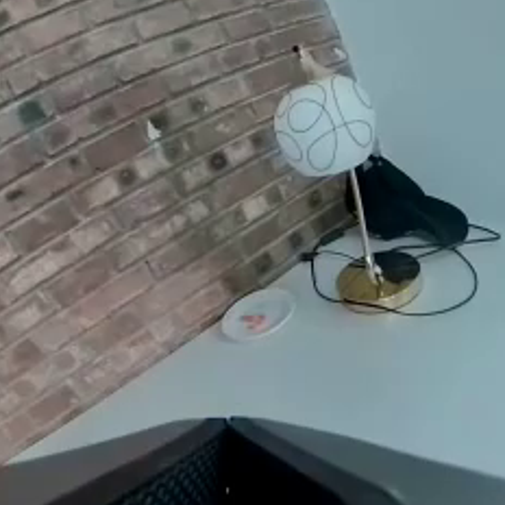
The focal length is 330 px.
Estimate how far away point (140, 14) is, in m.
0.51
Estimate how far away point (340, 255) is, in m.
0.70
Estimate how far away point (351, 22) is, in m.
0.65
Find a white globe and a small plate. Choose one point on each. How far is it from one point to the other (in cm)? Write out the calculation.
White globe: at (327, 122), depth ≈ 34.6 cm
Small plate: at (264, 312), depth ≈ 63.1 cm
Offset across the image ≈ 26.0 cm
Depth offset = 63.1 - 34.6 = 28.5 cm
Straight-line distance = √(offset across the image² + depth offset²) = √(26.0² + 28.5²) = 38.6 cm
